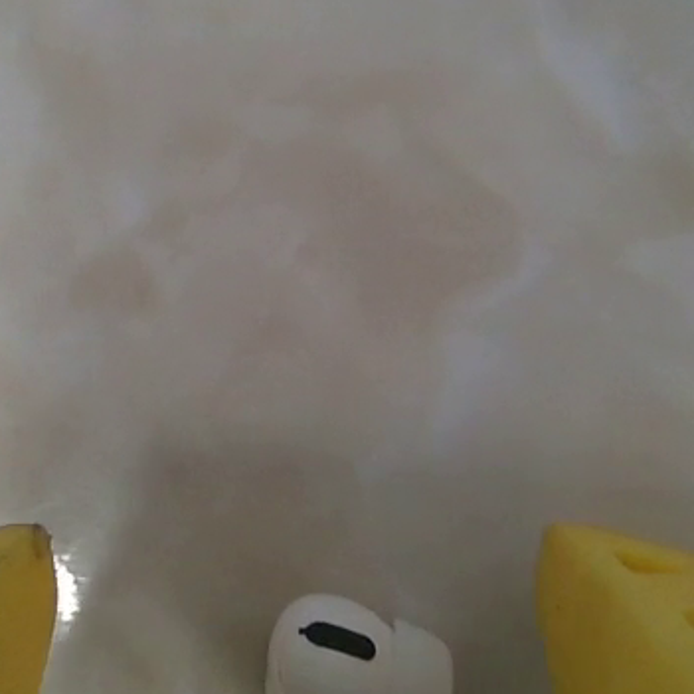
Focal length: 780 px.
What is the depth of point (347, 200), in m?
0.109
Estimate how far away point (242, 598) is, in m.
0.103
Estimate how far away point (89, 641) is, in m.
0.106
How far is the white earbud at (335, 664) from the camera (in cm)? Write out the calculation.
Physical size ≈ 2.3 cm
Opposite edges: (267, 664), (451, 664)
Apparent size = 451 − 267 = 184 px
Depth = focal length × physical size / apparent size = 780 × 2.3 / 184 = 9.7 cm
